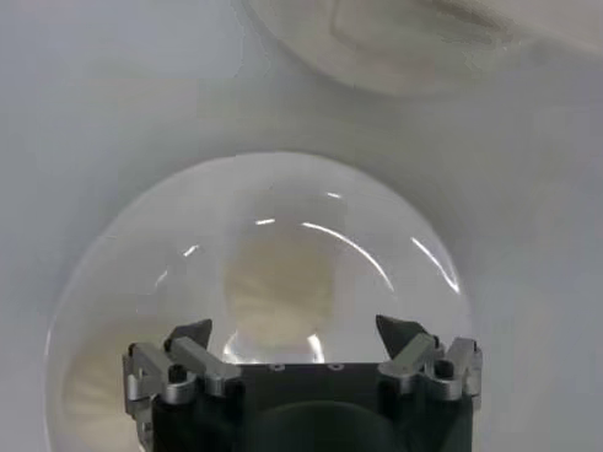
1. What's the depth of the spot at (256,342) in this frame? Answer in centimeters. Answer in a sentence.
I'd estimate 30.2 centimetres.
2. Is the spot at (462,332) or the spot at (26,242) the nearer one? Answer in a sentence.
Pretty sure it's the spot at (26,242).
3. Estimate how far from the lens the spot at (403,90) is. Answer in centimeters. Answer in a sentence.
It's about 33.8 centimetres away.
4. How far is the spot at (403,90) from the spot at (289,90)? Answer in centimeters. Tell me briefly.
Around 9.5 centimetres, point to point.
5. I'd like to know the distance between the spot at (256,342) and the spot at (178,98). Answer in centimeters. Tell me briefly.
Looks like 19.1 centimetres.
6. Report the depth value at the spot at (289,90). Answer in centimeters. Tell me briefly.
Approximately 31.6 centimetres.
